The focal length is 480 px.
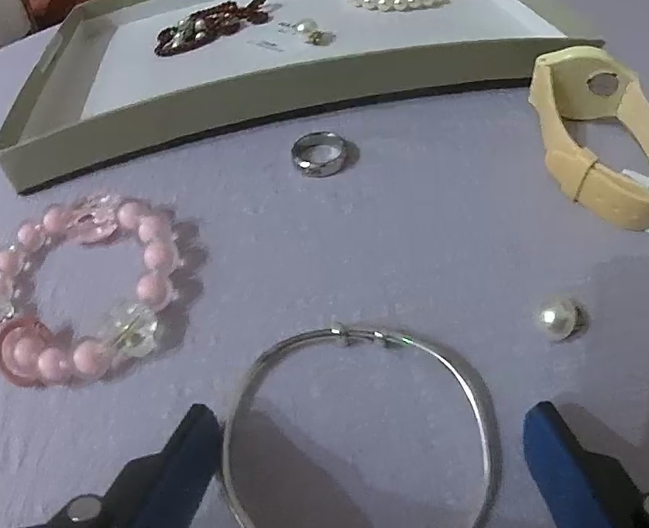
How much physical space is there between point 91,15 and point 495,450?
372mm

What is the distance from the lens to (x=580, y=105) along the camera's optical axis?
184mm

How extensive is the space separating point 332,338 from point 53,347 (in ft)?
0.300

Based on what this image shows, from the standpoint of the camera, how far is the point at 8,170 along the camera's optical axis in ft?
0.587

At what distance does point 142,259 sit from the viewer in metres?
0.161

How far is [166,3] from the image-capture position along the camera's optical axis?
303 mm

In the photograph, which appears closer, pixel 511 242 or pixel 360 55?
pixel 511 242

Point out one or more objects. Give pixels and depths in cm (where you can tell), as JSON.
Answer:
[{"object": "small pearl earring", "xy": [307, 31], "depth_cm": 24.1}, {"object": "thin silver metal bangle", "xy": [364, 460]}, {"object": "white floor", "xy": [182, 76], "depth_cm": 23.8}, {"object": "broad silver ring", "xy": [324, 153]}, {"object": "dark red beaded strand", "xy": [205, 27]}, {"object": "single pearl earring", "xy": [558, 320], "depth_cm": 12.5}]

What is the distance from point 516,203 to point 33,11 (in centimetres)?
72.9

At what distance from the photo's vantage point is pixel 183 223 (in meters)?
0.171

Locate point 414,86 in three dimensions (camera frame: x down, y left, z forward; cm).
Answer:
(-8.0, -3.9, 20.0)

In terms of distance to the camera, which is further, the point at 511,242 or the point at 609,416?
the point at 511,242

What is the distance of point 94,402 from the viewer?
130mm

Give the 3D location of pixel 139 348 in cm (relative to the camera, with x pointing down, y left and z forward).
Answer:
(2.5, 5.7, 13.6)

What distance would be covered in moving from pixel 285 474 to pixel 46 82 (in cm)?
25.1

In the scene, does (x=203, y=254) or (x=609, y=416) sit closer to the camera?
(x=609, y=416)

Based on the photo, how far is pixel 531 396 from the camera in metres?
0.120

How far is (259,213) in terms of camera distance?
0.170 m
